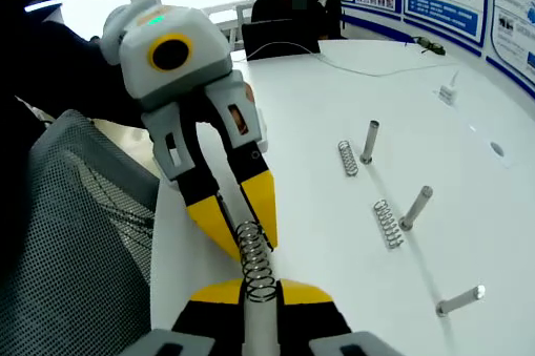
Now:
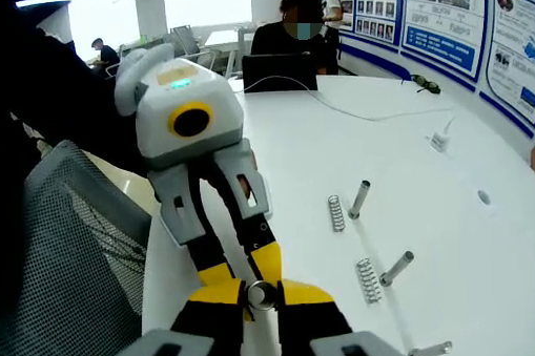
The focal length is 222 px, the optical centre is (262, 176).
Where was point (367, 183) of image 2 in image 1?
[375, 123]
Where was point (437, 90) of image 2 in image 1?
[442, 51]
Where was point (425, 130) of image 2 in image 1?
[432, 85]
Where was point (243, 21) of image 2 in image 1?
[240, 0]
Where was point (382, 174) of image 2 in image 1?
[390, 123]
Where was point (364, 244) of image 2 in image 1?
[379, 188]
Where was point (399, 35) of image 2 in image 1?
[401, 2]
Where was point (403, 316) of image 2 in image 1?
[426, 263]
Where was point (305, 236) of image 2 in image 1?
[316, 182]
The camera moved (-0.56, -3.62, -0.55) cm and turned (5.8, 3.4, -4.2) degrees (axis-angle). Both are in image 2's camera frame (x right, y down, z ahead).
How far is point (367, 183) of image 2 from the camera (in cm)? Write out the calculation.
Same point in image 1: (375, 123)
Lens distortion: too large to triangulate
Depth by eye ≈ 24.2 cm
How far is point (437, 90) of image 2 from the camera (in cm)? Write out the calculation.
Same point in image 1: (442, 51)
Lens distortion: too large to triangulate
Depth by eye ≈ 72.1 cm
